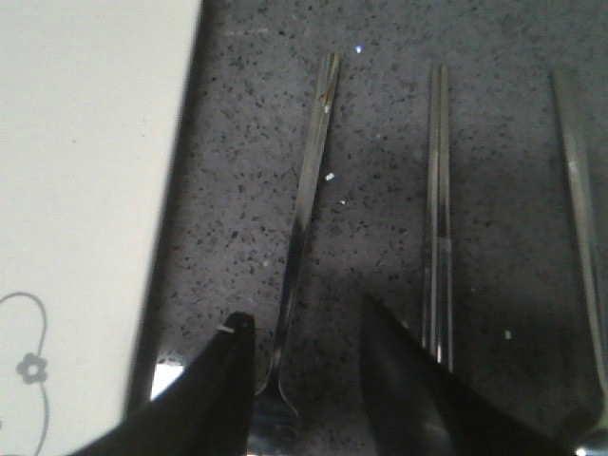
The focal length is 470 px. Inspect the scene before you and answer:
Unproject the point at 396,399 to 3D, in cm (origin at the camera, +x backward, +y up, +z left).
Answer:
(-8.2, -3.2, -1.7)

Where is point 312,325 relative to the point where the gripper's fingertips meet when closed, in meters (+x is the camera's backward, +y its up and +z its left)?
(-0.065, -0.010, -0.001)

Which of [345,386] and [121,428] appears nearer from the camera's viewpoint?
[121,428]

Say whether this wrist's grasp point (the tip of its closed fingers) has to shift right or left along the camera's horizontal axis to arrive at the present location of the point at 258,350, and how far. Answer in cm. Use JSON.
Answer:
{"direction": "left", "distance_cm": 1.9}

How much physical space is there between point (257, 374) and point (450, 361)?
7.3cm

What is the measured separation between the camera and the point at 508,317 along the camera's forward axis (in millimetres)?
181

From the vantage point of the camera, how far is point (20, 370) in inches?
7.03

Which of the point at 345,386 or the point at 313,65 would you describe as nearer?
the point at 345,386

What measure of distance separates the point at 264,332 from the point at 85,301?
0.071 m

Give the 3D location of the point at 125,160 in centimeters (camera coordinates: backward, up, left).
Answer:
(-19.3, 2.3, 7.2)

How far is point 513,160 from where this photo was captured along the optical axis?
0.631 ft

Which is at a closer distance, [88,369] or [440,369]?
[440,369]

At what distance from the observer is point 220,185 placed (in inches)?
7.56

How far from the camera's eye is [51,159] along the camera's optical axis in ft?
0.635

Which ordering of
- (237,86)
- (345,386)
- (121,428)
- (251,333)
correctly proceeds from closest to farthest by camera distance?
(121,428) → (251,333) → (345,386) → (237,86)

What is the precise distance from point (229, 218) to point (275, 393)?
7.0 centimetres

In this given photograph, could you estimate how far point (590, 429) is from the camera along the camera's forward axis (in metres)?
0.173

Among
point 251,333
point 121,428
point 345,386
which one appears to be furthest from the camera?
point 345,386

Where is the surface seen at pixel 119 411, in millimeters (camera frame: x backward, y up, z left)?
(-172, -71, 66)

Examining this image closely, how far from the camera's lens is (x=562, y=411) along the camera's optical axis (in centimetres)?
17.5

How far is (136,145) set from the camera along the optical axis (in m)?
0.194

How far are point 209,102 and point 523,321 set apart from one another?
0.154m

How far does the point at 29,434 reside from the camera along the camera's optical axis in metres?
0.174

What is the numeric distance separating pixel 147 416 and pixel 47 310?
13.4 cm

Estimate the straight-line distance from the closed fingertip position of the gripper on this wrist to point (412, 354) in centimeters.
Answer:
3.4

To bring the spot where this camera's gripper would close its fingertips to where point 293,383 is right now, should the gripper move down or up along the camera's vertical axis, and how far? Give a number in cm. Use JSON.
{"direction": "down", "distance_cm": 3.1}

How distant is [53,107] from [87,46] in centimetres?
3.1
